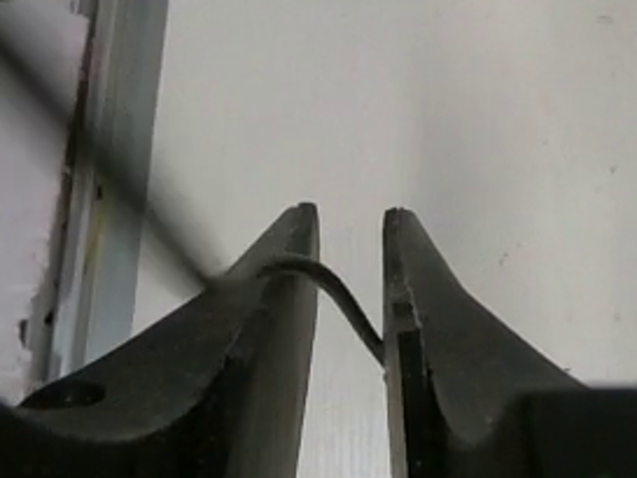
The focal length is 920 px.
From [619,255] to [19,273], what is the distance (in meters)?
0.257

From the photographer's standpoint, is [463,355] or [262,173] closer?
[463,355]

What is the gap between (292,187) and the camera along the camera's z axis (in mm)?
391

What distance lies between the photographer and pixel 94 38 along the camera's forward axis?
0.447 m

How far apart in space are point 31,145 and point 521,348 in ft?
1.250

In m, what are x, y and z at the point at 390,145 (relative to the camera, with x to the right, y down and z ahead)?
(0.031, -0.040, 0.384)

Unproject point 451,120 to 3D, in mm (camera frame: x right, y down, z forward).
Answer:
(56, -50, 378)

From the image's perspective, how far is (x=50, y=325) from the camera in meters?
0.408

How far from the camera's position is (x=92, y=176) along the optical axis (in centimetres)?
42.7

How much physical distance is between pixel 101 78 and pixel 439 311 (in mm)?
368

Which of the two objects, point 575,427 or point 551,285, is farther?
point 551,285

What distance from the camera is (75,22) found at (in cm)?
45.2

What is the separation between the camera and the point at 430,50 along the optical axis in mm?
390

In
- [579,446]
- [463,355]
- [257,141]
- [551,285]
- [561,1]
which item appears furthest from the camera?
[257,141]

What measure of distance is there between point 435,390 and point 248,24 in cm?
36.3

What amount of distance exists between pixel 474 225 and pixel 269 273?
0.851 feet

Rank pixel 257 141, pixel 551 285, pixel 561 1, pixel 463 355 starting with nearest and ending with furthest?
pixel 463 355 → pixel 551 285 → pixel 561 1 → pixel 257 141

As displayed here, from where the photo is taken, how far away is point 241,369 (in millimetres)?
87

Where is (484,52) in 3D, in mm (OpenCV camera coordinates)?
(71, -80, 382)

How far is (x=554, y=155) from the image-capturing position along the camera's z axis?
361mm

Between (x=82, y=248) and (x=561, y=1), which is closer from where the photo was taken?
(x=561, y=1)

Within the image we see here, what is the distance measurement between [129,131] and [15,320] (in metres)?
0.096

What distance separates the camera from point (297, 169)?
393 millimetres
